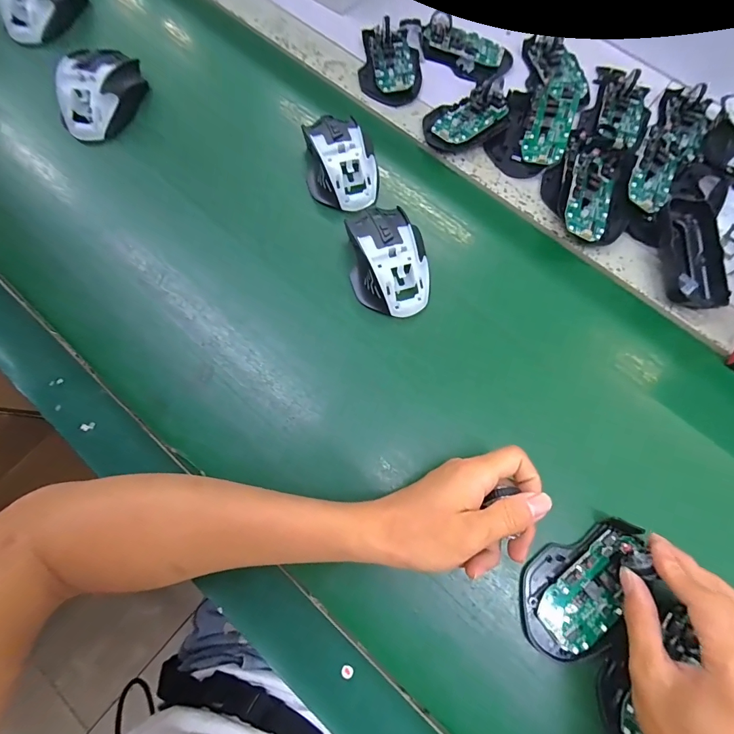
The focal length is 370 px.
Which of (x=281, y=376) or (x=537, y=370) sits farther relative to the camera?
(x=537, y=370)

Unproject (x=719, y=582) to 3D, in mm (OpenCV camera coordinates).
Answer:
(238, 145, 251)

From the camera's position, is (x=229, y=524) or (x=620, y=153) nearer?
(x=229, y=524)

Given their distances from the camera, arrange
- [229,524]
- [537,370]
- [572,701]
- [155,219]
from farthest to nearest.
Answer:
[155,219] → [537,370] → [572,701] → [229,524]

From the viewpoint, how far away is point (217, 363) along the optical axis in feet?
1.100

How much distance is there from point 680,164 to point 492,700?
54.0 cm

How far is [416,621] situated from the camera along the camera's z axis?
0.917 feet

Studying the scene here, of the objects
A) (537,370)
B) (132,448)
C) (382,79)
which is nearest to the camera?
(132,448)

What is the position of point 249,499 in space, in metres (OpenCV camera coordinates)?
(-0.079, 0.089, 0.249)

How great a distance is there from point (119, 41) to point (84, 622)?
1.048m

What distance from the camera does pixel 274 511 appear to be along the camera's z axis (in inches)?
9.62

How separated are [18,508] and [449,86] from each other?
0.577 meters

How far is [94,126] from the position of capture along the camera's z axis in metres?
0.397

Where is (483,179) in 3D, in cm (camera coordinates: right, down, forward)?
(12.7, -20.5, 40.6)

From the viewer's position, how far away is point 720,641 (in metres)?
0.208

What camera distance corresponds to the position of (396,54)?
17.34 inches

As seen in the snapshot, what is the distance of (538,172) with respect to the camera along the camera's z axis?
409mm

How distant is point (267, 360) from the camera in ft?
1.112

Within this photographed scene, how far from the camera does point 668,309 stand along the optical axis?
0.364 m

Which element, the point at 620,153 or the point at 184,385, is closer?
the point at 184,385

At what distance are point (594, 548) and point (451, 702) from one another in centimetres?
15.4

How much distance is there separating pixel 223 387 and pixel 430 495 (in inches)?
7.96

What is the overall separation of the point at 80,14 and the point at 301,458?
0.622 m
